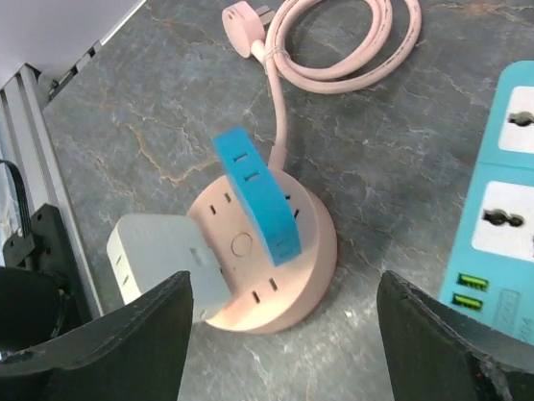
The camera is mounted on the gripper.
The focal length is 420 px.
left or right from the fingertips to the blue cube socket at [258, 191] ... Left
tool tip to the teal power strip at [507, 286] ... 10.1 cm
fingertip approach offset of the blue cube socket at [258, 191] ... 5.0 cm
